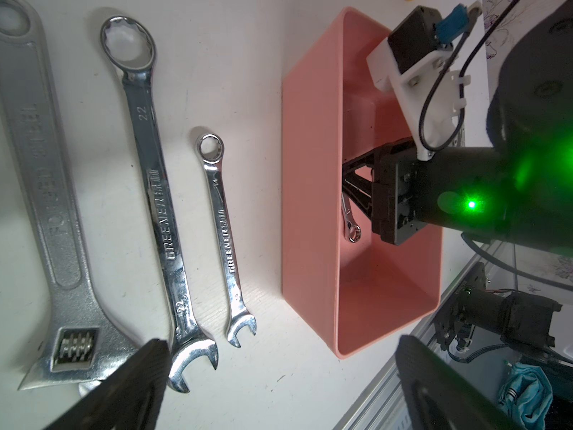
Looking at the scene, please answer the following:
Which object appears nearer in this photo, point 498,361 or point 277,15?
point 277,15

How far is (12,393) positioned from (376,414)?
0.393 m

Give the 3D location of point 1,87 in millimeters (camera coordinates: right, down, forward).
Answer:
(-156, -65, 129)

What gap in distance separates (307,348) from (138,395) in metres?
0.222

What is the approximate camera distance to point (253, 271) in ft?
0.739

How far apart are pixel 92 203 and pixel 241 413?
215 millimetres

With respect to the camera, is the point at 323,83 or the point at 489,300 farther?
the point at 489,300

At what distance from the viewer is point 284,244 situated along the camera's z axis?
0.771 ft

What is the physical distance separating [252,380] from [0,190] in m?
0.231

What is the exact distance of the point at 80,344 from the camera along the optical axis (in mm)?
152

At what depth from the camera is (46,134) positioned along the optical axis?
0.140 meters

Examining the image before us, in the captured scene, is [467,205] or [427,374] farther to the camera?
[467,205]

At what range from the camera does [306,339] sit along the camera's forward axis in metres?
0.268

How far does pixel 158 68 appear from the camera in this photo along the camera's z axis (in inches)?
6.75

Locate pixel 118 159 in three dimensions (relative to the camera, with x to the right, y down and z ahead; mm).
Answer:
(-114, -35, 163)

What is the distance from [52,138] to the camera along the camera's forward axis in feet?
0.464

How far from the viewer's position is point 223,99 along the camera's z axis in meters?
0.198
